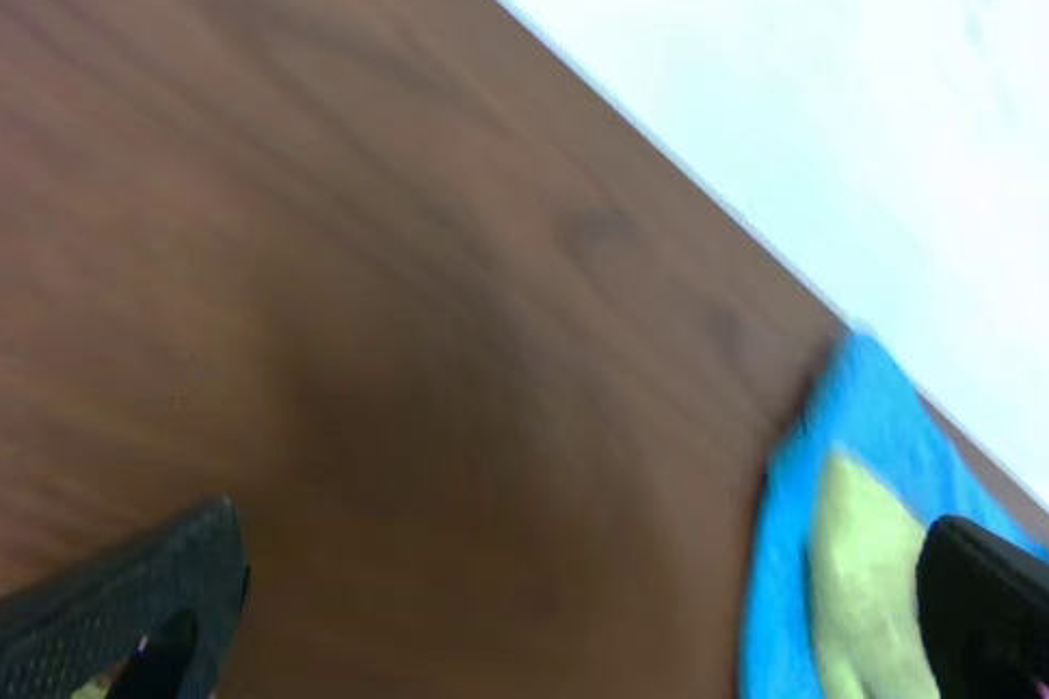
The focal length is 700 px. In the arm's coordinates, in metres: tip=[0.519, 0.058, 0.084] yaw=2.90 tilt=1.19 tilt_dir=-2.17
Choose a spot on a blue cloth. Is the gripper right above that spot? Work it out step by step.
Blue cloth: at (866, 418)
Where the gripper would land: (301, 651)
Error right in the picture ~ 0.247 m
Error up in the picture ~ 0.132 m
Picture right, in the arm's axes = (cos(yaw), sin(yaw)) = (cos(2.90), sin(2.90)) = (-0.971, 0.239)
Picture up, in the arm's axes = (-sin(yaw), cos(yaw)) = (-0.239, -0.971)
Move = error right * picture right + error up * picture up = 0.247 * (-0.971, 0.239) + 0.132 * (-0.239, -0.971) = (-0.271, -0.069) m
New position = tip + move = (0.519, 0.058) + (-0.271, -0.069) = (0.248, -0.011) m
Length of the move = sqrt((-0.271)**2 + (-0.069)**2) = 0.280 m
Lined up (within 0.02 m)? 0.280 >= 0.02, so no
